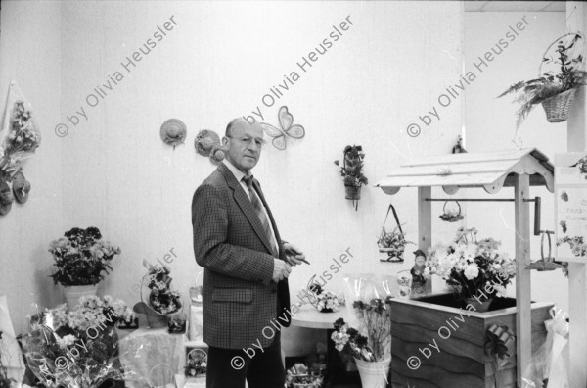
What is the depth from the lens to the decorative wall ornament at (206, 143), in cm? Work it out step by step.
Opposite edges: (206, 129), (206, 157)
Physical span across the line of sight ≈ 24.4 cm
Apparent span = 157 − 129 = 28 px
Focal length ≈ 520 px
Distance = focal length × physical span ÷ apparent span = 520 × 24.4 ÷ 28 = 453.1 cm
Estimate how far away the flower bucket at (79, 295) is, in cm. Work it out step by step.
Opposite edges: (63, 292), (96, 292)
Physical span across the line of sight ≈ 26.2 cm
Apparent span = 96 − 63 = 33 px
Distance = focal length × physical span ÷ apparent span = 520 × 26.2 ÷ 33 = 412.8 cm
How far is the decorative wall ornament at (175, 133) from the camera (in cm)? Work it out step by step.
Opposite edges: (173, 118), (173, 148)
Physical span across the line of sight ≈ 26.2 cm
Apparent span = 148 − 118 = 30 px
Distance = focal length × physical span ÷ apparent span = 520 × 26.2 ÷ 30 = 454.1 cm
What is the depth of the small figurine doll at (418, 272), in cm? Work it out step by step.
Opposite edges: (417, 249), (419, 294)
Physical span across the line of sight ≈ 26.3 cm
Apparent span = √((419 − 417)² + (294 − 249)²) = 45 px
Distance = focal length × physical span ÷ apparent span = 520 × 26.3 ÷ 45 = 303.9 cm
